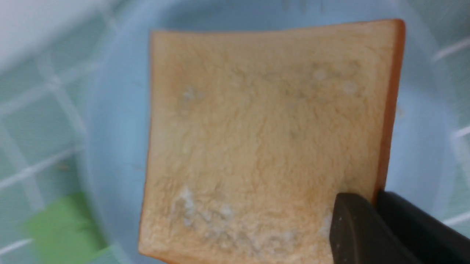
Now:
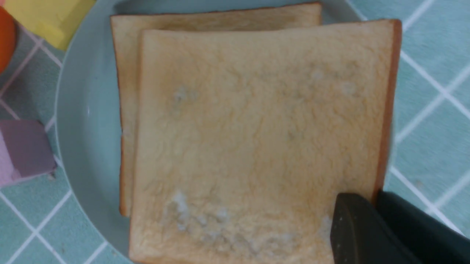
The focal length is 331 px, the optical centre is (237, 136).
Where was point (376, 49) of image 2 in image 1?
moved
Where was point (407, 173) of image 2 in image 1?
out of view
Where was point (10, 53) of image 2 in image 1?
out of view
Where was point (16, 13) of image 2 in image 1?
out of view
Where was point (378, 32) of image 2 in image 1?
moved
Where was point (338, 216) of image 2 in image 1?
on the gripper
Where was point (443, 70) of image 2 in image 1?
out of view
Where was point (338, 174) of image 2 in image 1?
moved
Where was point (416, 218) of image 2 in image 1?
on the gripper
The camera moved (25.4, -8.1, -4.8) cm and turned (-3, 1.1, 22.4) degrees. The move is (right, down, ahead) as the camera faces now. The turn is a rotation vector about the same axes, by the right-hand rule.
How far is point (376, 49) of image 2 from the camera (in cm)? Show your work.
In image 1: it moved, so can't triangulate
Estimated depth ≈ 11.7 cm
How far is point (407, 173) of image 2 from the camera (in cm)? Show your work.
In image 1: out of view, so can't triangulate
Estimated depth ≈ 18.5 cm
